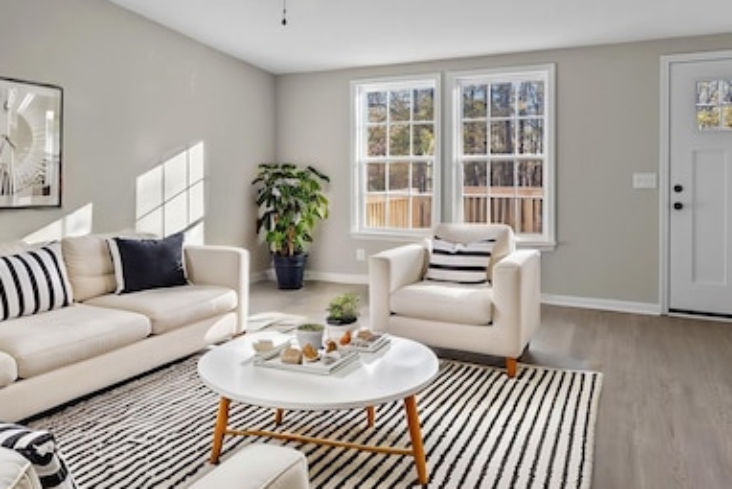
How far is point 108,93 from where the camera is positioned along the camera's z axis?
14.7 feet

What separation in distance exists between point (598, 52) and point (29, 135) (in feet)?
14.3

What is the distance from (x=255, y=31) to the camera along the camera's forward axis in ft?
16.4

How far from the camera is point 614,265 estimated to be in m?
4.94

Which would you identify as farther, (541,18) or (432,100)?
(432,100)

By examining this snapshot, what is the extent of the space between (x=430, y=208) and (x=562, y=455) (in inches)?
138

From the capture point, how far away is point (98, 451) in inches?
104

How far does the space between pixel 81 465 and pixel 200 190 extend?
3.31 m

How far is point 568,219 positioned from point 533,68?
137 cm

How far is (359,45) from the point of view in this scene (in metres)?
5.16

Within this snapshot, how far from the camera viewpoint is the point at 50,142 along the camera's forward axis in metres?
4.12

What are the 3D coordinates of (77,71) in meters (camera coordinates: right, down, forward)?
(-2.05, -1.25, 4.24)

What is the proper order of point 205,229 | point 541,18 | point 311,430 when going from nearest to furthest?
point 311,430 → point 541,18 → point 205,229

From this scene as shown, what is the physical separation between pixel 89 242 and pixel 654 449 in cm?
338

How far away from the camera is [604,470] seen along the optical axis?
2416 mm

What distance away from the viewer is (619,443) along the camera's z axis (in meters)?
2.62

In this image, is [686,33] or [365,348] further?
[686,33]

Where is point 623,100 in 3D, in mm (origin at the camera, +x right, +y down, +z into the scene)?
(2160, -1206, 4745)

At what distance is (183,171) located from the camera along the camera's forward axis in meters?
5.30

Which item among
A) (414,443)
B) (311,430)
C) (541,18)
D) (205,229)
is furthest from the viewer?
(205,229)

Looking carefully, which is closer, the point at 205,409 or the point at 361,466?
the point at 361,466

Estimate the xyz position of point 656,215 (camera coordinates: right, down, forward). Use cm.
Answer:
(238, -24, 473)

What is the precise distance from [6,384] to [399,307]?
2.03m
